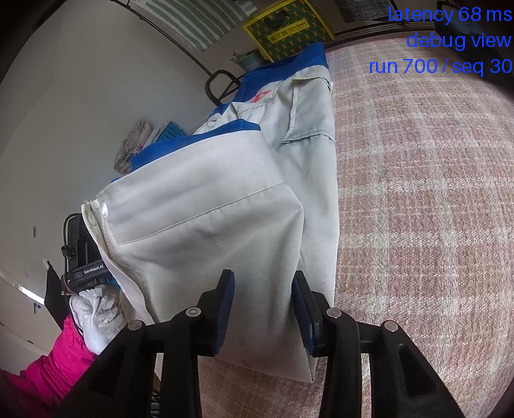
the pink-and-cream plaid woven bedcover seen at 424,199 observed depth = 10cm.
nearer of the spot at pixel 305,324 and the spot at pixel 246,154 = The spot at pixel 305,324.
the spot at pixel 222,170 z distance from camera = 12cm.
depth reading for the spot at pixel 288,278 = 11cm.
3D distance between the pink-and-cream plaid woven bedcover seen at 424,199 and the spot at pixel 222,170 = 14cm.
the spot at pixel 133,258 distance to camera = 13cm.
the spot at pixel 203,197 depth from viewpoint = 12cm.
